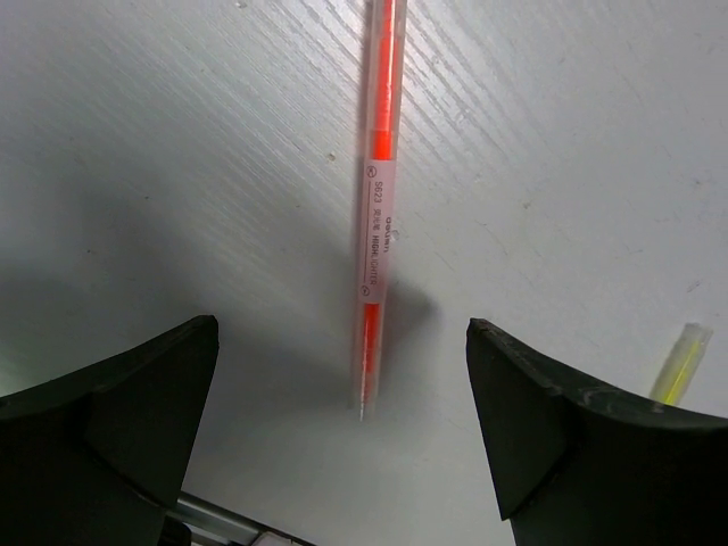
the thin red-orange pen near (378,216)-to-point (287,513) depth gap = 0.05 meters
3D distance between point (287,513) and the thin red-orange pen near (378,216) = 0.14 meters
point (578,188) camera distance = 0.16 meters
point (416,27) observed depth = 0.13 meters
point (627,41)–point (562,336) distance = 0.11 meters
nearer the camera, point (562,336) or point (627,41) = Point (627,41)
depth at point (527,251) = 0.17 meters
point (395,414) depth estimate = 0.19 meters
